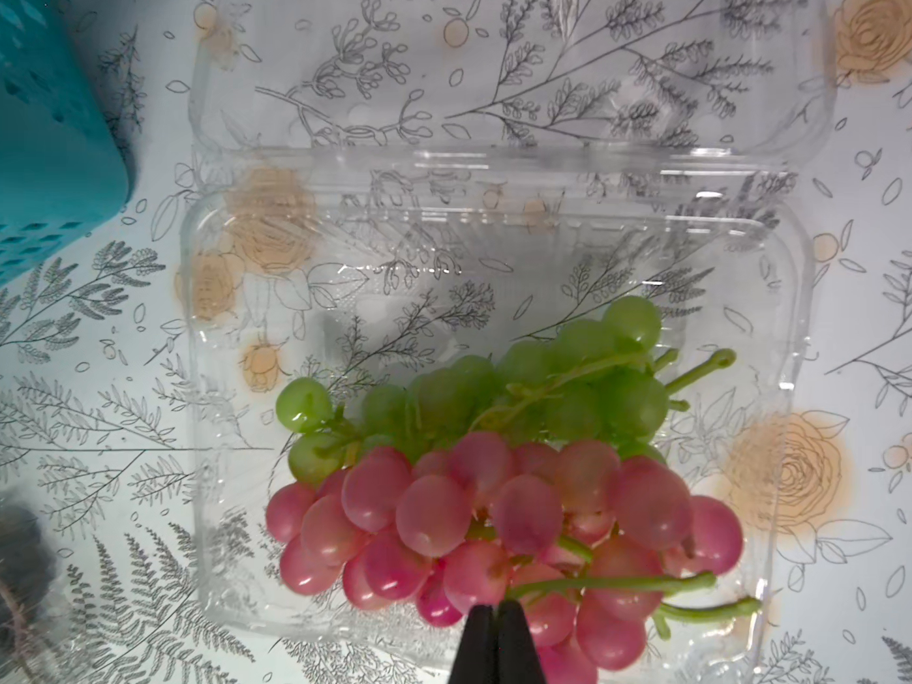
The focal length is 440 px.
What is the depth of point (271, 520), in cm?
14.2
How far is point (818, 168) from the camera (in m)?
0.150
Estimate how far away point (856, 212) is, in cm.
15.1
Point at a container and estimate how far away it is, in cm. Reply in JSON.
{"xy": [438, 203], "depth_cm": 16.9}
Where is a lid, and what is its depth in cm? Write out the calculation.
Pixel: (346, 77)
Opposite edges: (192, 85), (834, 85)
Size in the image = 834 - 192 = 642 px
True size ≈ 23.6 cm
Depth = focal length * true size / size in the image = 440 * 23.6 / 642 = 16.2 cm
